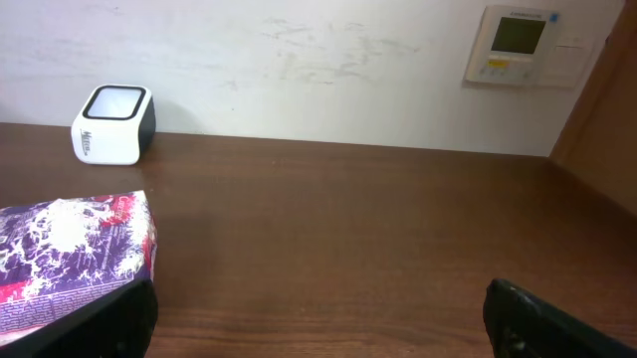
When the purple packet near 69,261 and the scanner near 112,123 are compared by camera distance, the farther is the scanner.
In the real scene, the scanner near 112,123 and the purple packet near 69,261 are separated by 287 millimeters, point to point.
In this image, the depth of pixel 228,288 is roughly 304 millimeters.
Of pixel 204,21 and pixel 377,99, the camera is closer to pixel 204,21.
Pixel 178,183 has a depth from the camera of 459 millimeters.
Pixel 234,50 is at a depth of 550 millimeters.
Seen from the camera, pixel 20,49 lies at a depth of 527 millimeters.
